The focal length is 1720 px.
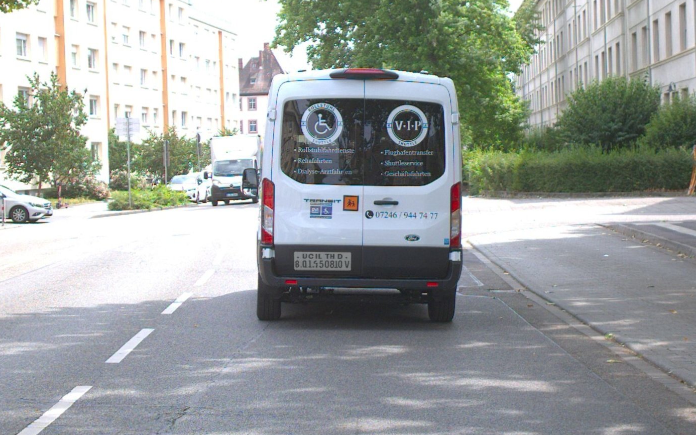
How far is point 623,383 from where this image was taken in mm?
12578

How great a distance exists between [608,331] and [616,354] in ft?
6.34

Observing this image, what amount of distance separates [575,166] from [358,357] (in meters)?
41.4

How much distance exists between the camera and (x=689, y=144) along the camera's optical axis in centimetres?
5072

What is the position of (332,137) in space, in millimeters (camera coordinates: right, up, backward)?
(-144, 738, -15978)

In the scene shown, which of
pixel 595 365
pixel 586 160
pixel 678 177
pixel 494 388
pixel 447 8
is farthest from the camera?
pixel 447 8

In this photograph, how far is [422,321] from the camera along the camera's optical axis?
1721 cm

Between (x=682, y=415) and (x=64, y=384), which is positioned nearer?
(x=682, y=415)

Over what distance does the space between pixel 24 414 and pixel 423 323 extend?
680 cm

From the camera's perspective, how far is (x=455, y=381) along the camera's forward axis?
41.2 feet

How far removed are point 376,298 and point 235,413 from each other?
6.19m

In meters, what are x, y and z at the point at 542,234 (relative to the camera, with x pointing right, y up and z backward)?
(3.57, -0.32, -31.66)

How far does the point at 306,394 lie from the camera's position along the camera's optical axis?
1181cm

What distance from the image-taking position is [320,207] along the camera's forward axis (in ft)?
52.4

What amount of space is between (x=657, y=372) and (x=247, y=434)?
4.40 meters

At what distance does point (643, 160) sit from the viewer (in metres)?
51.9

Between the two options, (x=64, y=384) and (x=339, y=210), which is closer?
(x=64, y=384)

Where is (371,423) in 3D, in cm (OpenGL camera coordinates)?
(14, -125, -1054)

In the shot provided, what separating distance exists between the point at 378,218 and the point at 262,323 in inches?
68.9

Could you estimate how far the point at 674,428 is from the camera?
10.5 m

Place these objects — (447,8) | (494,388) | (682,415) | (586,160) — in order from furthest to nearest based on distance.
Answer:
(447,8) → (586,160) → (494,388) → (682,415)

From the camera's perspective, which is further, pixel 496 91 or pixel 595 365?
pixel 496 91

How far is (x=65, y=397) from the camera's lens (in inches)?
460
